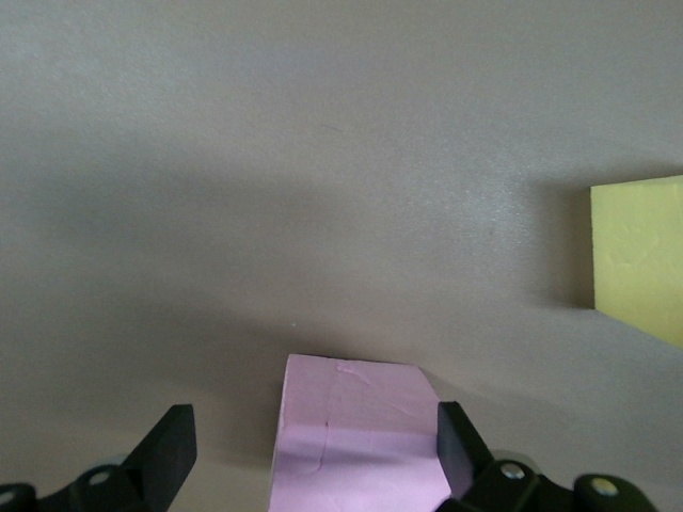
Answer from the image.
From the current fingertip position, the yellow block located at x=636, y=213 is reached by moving 126 millimeters right, 77 millimeters up and 5 millimeters forward.
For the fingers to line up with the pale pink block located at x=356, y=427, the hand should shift 15 millimeters right.
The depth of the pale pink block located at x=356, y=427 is 142 millimeters.
